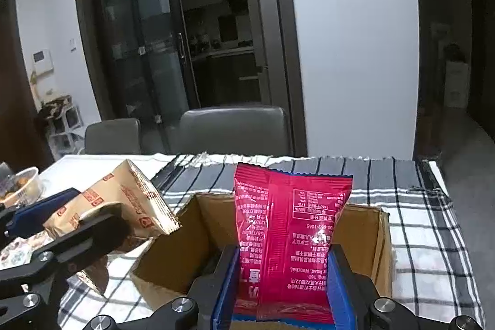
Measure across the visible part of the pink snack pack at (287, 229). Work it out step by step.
Actual size ≈ 6.6 cm
Edges: (277, 319), (294, 174)
Size in pixels = √((294 - 277)² + (319 - 174)²) = 146 px
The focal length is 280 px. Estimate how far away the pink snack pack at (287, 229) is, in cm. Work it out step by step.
Distance from the camera = focal length · actual size / size in pixels = 280 · 6.6 / 146 = 12.7 cm
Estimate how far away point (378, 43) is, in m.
1.16
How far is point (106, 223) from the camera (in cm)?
11.5
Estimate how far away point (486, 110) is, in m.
2.31
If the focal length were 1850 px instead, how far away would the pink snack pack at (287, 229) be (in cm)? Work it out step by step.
Distance from the camera = focal length · actual size / size in pixels = 1850 · 6.6 / 146 = 83.6 cm
